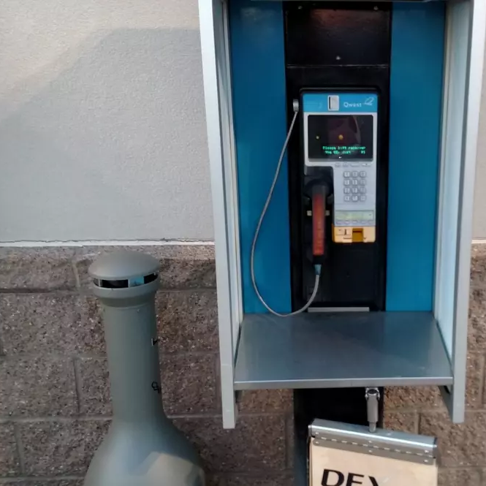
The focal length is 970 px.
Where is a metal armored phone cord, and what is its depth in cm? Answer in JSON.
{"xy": [260, 223], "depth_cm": 247.6}
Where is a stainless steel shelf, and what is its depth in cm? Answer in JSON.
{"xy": [340, 351], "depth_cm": 237.7}
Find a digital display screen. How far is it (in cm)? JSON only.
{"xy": [340, 136], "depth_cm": 232.7}
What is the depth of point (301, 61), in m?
2.391
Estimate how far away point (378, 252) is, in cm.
247.7
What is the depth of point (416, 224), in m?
2.528
